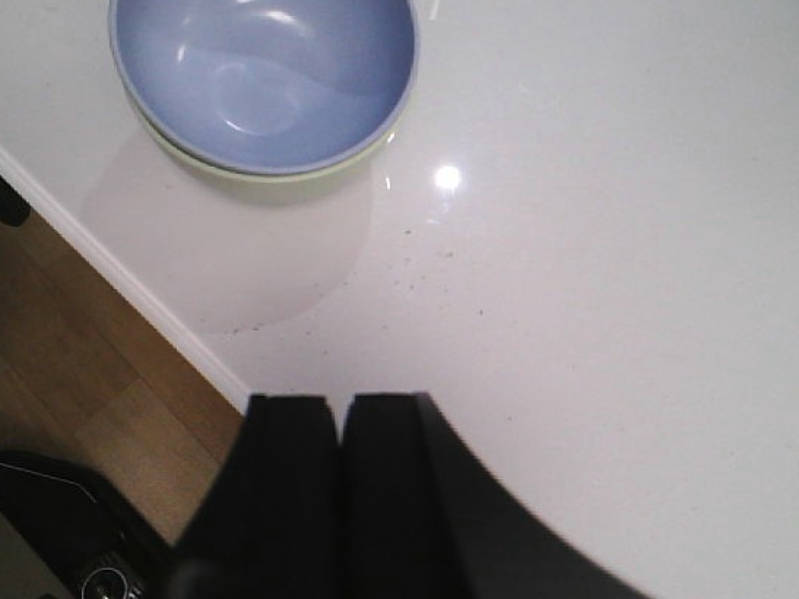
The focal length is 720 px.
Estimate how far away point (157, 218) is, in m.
0.355
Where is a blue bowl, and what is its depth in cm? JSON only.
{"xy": [265, 38], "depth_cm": 37.1}
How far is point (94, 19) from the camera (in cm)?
40.5
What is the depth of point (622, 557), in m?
0.302
